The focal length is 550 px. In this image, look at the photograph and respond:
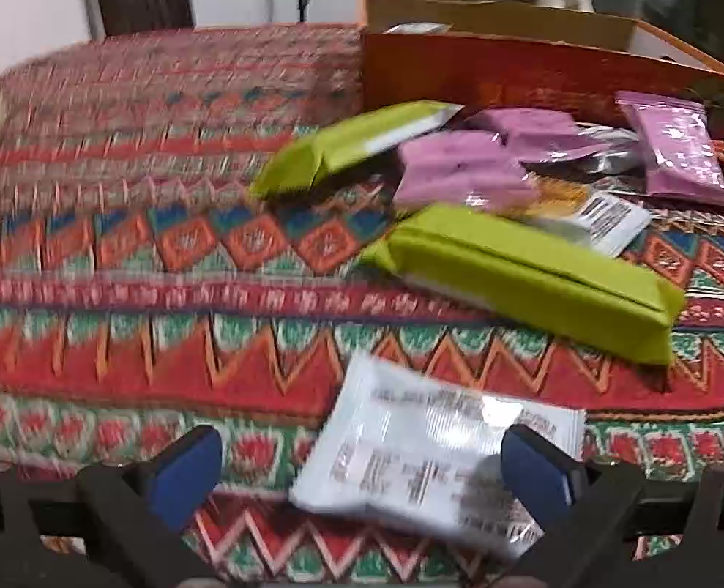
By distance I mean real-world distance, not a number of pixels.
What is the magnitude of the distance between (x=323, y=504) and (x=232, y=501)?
0.100ft

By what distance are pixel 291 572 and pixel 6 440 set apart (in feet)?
0.383

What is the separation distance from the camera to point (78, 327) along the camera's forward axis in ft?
0.700

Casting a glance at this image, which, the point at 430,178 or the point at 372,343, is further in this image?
the point at 430,178

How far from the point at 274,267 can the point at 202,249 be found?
40 mm

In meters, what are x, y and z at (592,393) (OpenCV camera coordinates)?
(0.085, 0.037, 0.187)

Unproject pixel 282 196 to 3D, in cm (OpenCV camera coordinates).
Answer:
(-4.4, -5.4, 29.8)

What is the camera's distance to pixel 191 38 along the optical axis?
2.135ft

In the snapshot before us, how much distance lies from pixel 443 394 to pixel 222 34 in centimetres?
64.7

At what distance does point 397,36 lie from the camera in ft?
1.144

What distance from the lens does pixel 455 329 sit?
21.6 centimetres

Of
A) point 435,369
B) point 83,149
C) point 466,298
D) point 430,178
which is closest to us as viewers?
point 435,369

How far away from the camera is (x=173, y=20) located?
103.6 cm

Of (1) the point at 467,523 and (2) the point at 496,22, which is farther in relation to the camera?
(2) the point at 496,22

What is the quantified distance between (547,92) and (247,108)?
233mm

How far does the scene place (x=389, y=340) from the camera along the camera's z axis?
21.0 centimetres

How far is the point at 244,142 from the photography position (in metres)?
0.358

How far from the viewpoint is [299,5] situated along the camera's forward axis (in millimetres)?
1691

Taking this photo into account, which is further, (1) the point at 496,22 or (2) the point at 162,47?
(2) the point at 162,47

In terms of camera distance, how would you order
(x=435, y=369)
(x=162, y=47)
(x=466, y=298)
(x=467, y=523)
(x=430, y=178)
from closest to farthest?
(x=467, y=523) → (x=435, y=369) → (x=466, y=298) → (x=430, y=178) → (x=162, y=47)

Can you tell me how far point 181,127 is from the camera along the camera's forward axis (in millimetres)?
384

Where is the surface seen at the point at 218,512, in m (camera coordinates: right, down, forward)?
(-0.043, 0.066, 0.151)
